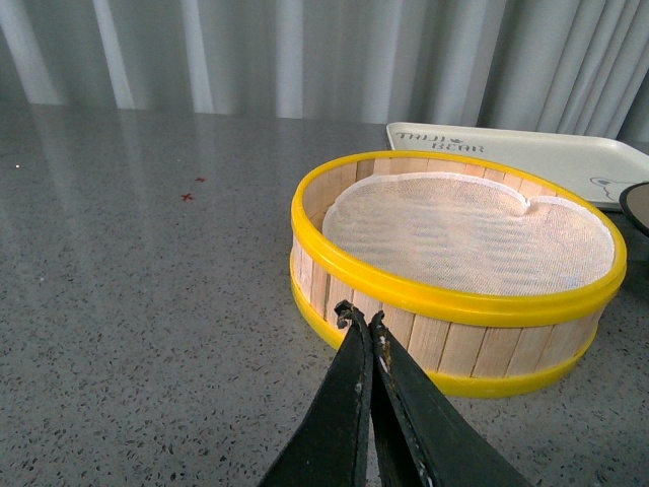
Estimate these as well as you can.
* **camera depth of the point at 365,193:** 35.2cm
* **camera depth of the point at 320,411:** 6.8cm
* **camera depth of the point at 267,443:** 19.2cm
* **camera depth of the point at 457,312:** 19.2cm
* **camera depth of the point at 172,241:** 34.2cm
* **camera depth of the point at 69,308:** 26.4cm
